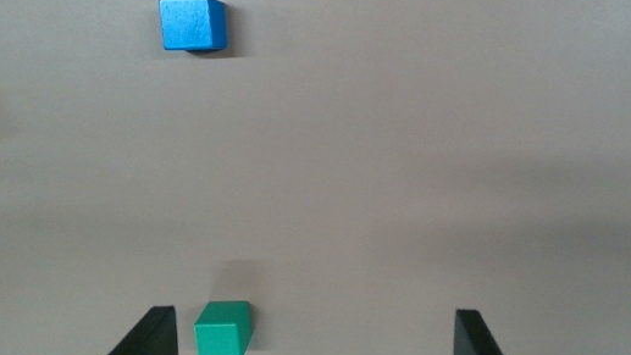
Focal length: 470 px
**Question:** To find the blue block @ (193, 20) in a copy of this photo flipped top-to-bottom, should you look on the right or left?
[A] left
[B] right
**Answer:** [A] left

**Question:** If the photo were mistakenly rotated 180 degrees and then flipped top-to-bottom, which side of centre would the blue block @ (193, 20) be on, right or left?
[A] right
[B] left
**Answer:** [A] right

